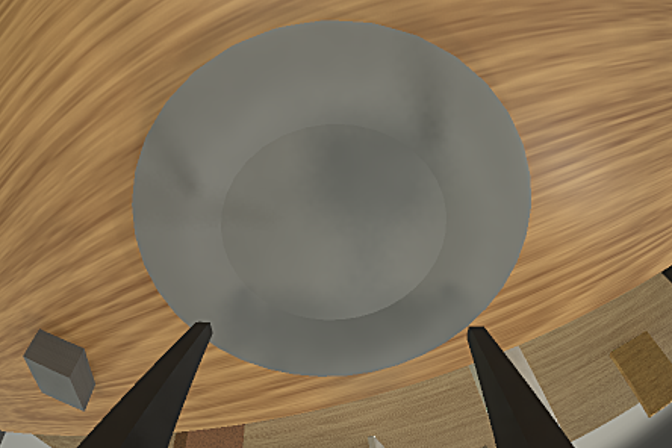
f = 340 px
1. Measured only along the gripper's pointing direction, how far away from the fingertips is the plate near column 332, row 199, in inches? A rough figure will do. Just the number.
2
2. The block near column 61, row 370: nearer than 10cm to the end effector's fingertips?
No
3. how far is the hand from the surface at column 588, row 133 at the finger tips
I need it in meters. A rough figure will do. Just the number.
0.17
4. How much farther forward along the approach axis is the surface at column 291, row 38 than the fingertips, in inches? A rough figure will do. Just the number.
1
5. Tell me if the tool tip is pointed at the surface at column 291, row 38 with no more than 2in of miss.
No
